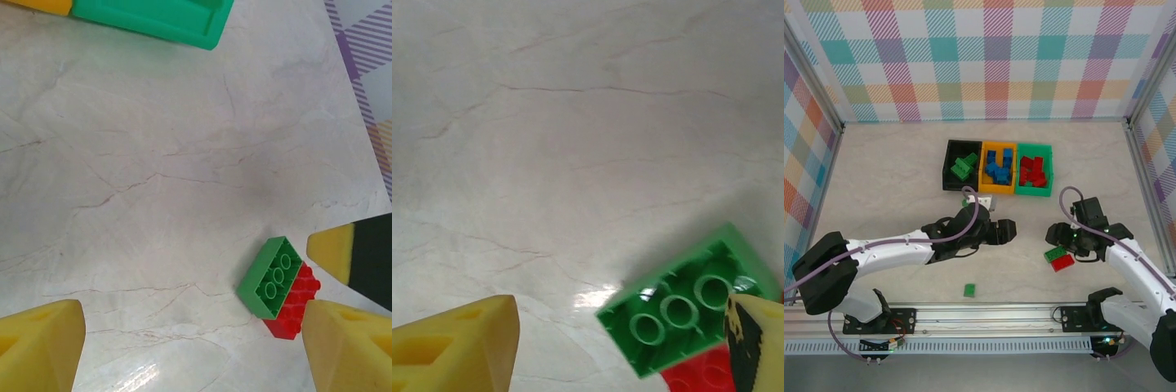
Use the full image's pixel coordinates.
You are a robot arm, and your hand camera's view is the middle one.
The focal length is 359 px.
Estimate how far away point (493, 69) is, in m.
0.173
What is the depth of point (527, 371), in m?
0.198
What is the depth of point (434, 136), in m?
0.196
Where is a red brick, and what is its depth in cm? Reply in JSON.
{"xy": [710, 376], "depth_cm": 13.1}
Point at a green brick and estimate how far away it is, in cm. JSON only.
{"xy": [687, 310], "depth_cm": 13.4}
